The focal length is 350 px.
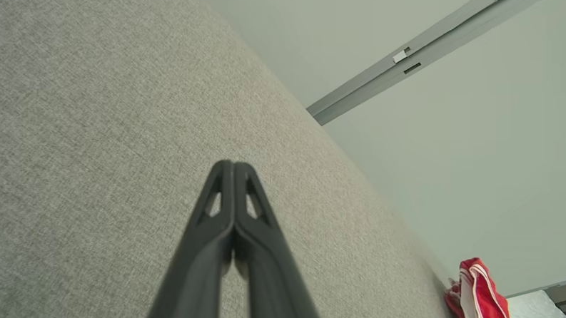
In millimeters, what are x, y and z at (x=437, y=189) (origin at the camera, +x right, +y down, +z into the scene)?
(379, 77, 950)

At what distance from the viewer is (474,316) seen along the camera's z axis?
460 millimetres

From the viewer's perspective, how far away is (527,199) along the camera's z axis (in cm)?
94.8

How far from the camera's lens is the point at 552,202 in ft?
3.120

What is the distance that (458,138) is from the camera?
85.5cm

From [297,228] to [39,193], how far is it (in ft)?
0.627

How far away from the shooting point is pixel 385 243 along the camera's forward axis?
16.78 inches

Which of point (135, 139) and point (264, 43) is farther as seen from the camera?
point (264, 43)

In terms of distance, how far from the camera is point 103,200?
157 mm

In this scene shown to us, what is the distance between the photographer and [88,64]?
7.31 inches

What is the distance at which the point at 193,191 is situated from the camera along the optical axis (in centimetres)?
21.0

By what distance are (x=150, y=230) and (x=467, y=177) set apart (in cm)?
90.1

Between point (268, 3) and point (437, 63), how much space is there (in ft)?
1.176

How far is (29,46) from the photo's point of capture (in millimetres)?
160

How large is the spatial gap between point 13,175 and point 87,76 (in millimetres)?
74

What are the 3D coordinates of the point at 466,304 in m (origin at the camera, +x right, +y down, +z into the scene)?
(0.227, 0.183, 0.478)

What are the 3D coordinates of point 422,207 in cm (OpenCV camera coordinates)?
(36.1, 12.7, 99.2)

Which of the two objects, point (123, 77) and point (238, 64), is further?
point (238, 64)

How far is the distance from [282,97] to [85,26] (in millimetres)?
242

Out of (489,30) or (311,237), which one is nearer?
(311,237)

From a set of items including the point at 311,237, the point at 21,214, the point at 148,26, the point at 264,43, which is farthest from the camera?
the point at 264,43

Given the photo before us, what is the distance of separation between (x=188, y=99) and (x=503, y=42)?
27.07 inches

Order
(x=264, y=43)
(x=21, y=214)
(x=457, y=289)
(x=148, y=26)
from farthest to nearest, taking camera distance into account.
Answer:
1. (x=264, y=43)
2. (x=457, y=289)
3. (x=148, y=26)
4. (x=21, y=214)
